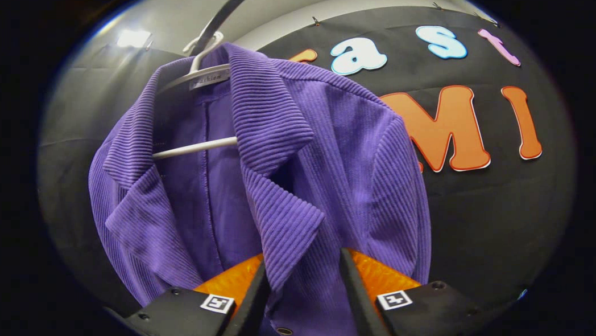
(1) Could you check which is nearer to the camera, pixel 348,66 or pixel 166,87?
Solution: pixel 166,87
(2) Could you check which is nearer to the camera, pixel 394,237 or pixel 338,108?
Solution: pixel 394,237
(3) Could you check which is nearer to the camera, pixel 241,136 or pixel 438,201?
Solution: pixel 241,136
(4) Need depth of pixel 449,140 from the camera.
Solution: 411 mm
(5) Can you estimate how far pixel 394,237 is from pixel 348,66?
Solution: 766 mm
